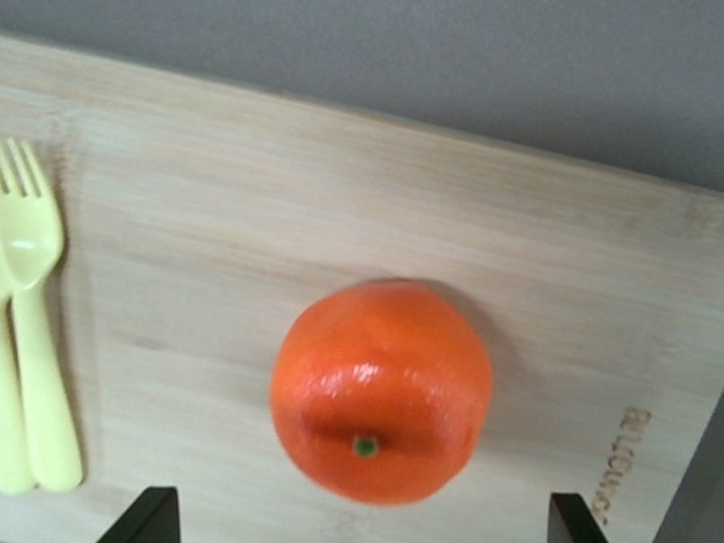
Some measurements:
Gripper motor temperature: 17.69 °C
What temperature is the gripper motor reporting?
17.69 °C
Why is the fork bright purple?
The fork isn't purple; it's a pale yellow.
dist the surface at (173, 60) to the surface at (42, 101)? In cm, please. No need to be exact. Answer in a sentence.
Between the surface at (173, 60) and the surface at (42, 101), the distance is 5cm.
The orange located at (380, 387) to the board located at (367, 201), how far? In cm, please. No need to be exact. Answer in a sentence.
A straight line from the orange located at (380, 387) to the board located at (367, 201) would be 7cm long.
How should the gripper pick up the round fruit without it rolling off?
Close the jaws gently on opposite sides around its middle, then lift it straight up.
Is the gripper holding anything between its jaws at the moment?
No, the jaws are apart and not gripping anything.
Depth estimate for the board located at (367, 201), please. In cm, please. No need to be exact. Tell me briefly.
The board located at (367, 201) is at a depth of 23cm.
